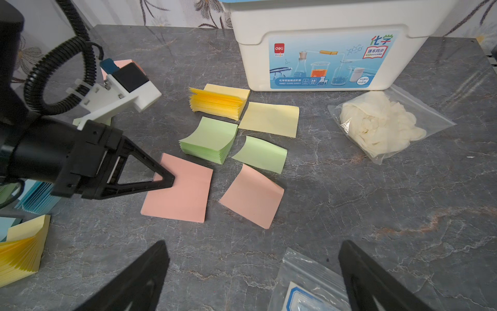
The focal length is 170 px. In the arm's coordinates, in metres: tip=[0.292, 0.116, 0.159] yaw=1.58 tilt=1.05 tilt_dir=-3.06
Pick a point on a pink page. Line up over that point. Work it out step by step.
Pink page: at (178, 202)
Spot straight below the gripper: (267, 265)
Gap right in the picture ≈ -0.128 m
Gap up in the picture ≈ 0.072 m
Picture right, in the arm's axes = (cos(yaw), sin(yaw)) = (cos(1.58), sin(1.58)) = (-0.009, 1.000)
Picture up, in the arm's axes = (-sin(yaw), cos(yaw)) = (-1.000, -0.009)
Move = gap right × picture right + gap up × picture up = -0.128 × (-0.009, 1.000) + 0.072 × (-1.000, -0.009) = (-0.071, -0.129) m
Target = tip + move = (0.292, 0.116) + (-0.071, -0.129) = (0.221, -0.013) m
Distance to move = √((-0.071)² + (-0.129)²) = 0.147 m
Lined up before moving (within 0.02 m)? 0.147 ≥ 0.02, so no
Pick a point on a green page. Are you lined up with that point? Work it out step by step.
Green page: at (259, 153)
Spot straight below the gripper: (267, 265)
Gap right in the picture ≈ -0.008 m
Gap up in the picture ≈ 0.150 m
Picture right, in the arm's axes = (cos(yaw), sin(yaw)) = (cos(1.58), sin(1.58)) = (-0.009, 1.000)
Picture up, in the arm's axes = (-sin(yaw), cos(yaw)) = (-1.000, -0.009)
Move = gap right × picture right + gap up × picture up = -0.008 × (-0.009, 1.000) + 0.150 × (-1.000, -0.009) = (-0.150, -0.009) m
Target = tip + move = (0.292, 0.116) + (-0.150, -0.009) = (0.142, 0.107) m
Distance to move = √((-0.150)² + (-0.009)²) = 0.150 m
Lined up (within 0.02 m)? 0.150 ≥ 0.02, so no
